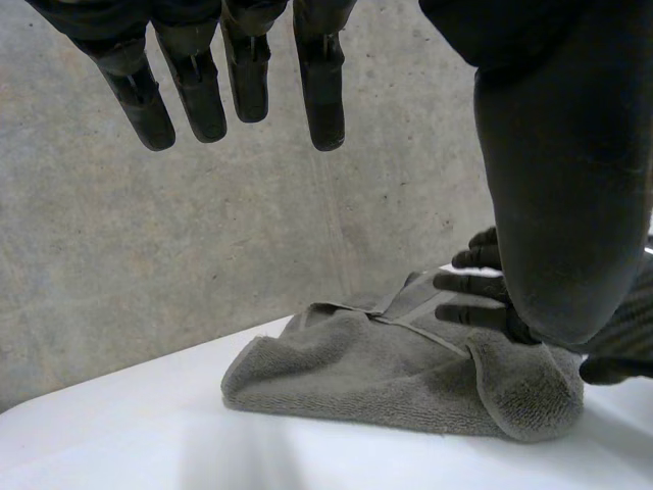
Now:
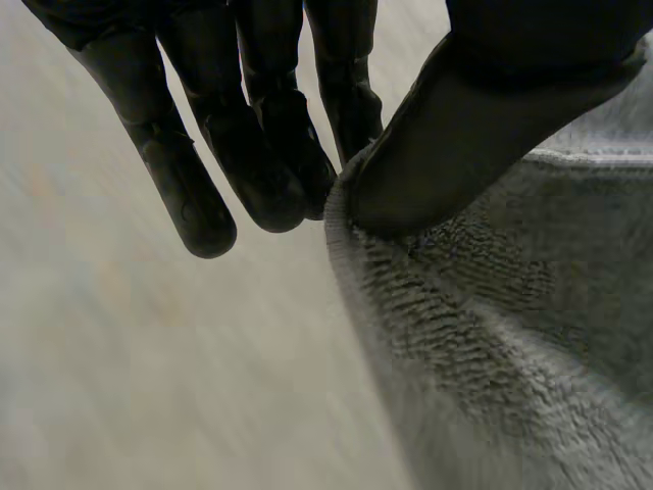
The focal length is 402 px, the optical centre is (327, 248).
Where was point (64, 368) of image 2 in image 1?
[36, 135]
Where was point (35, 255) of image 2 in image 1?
out of view
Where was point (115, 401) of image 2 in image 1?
[84, 173]
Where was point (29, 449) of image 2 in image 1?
[10, 197]
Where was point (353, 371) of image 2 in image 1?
[295, 187]
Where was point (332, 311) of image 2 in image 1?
[284, 132]
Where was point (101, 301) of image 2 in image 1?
[68, 79]
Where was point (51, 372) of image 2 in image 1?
[24, 136]
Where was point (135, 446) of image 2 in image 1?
[101, 212]
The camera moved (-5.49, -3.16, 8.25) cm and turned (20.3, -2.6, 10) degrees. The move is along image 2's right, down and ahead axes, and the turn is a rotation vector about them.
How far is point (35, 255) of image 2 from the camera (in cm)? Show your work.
Same point in image 1: out of view, so can't triangulate
Depth ≈ 48.4 cm
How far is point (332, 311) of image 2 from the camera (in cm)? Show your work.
Same point in image 1: (284, 132)
Lens distortion: small
Corrected for the turn = (284, 132) rotated by (-20.3, 2.6, -10) degrees = (297, 284)
Disparity in x = 297 - 332 = -35 px
Pixels from centre = 297 - 327 = -30 px
Depth = (focal length × move right - pixels from centre × move ahead) / disparity = (402 × (-5.49) - (-30) × 8.25) / (-35) = (-2206.98 - (-247.5)) / (-35) = -1959.48 / (-35) = 56.0 cm
